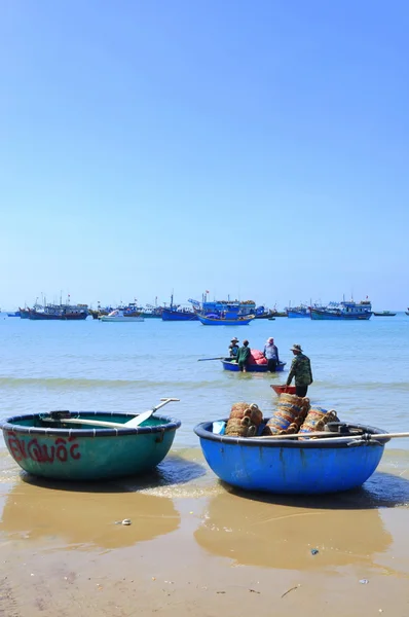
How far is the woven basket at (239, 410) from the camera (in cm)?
793.0
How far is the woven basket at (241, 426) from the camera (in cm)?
770.3
